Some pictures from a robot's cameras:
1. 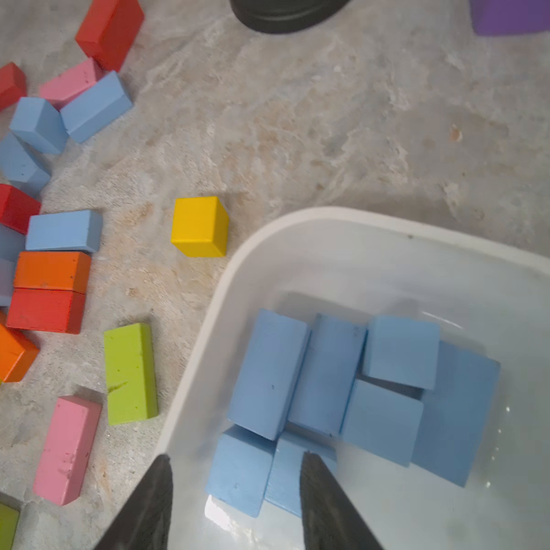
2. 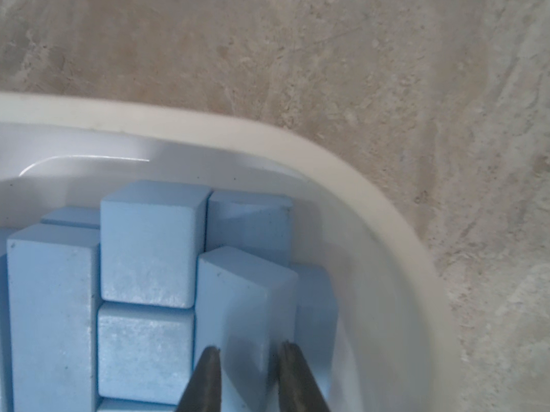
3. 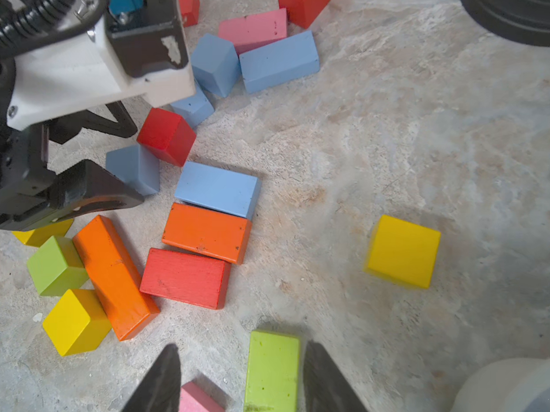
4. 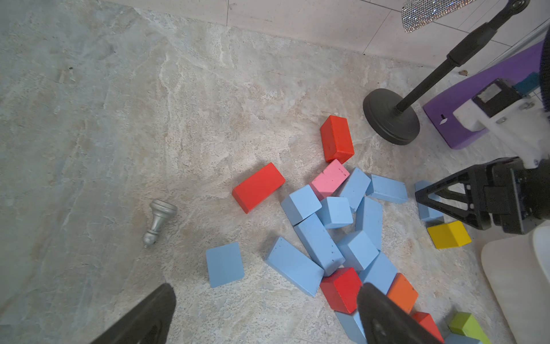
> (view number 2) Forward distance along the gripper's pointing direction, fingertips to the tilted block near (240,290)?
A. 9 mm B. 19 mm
A
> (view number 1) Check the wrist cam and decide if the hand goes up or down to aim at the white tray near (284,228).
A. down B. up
B
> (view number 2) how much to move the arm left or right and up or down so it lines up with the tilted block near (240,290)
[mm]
left: 3 mm, up: 16 mm
